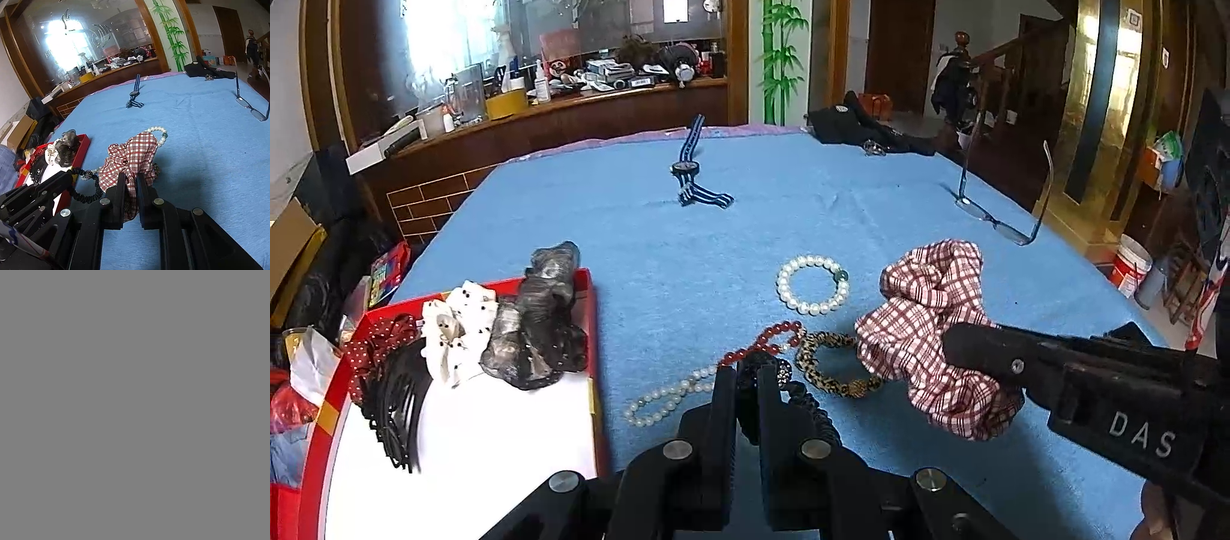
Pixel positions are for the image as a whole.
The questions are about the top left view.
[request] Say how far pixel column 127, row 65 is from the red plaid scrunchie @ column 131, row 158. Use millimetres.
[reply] Estimated: 810 mm.
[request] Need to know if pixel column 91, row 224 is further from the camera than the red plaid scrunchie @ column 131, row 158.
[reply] No.
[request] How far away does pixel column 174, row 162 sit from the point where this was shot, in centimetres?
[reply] Its depth is about 22.6 cm.
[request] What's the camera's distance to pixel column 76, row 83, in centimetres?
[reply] I'd estimate 90.9 cm.
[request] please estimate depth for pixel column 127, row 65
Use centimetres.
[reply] 76.4 cm.
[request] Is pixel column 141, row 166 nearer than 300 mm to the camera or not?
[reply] Yes.
